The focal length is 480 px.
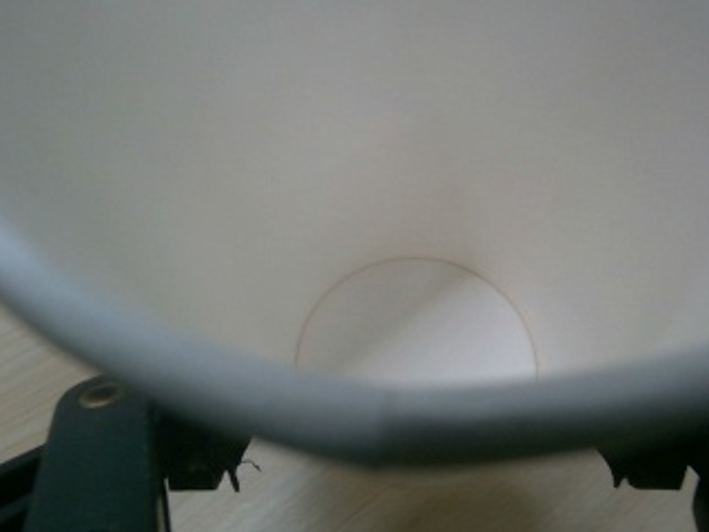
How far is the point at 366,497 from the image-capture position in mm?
125

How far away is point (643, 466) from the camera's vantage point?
0.071m

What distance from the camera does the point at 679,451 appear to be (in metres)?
0.066

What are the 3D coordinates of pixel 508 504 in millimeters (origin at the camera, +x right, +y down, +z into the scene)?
(39, 60, 119)

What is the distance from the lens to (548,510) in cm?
11.8

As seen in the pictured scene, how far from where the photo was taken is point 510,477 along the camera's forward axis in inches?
4.85

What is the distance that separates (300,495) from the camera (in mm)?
127

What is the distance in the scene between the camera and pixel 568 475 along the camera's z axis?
0.400 feet

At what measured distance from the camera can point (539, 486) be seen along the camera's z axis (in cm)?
12.1

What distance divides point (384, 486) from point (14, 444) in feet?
0.370

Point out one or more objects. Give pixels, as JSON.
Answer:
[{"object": "cup", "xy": [413, 222]}]

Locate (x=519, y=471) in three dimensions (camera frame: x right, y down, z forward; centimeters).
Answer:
(4.3, 5.3, 12.4)
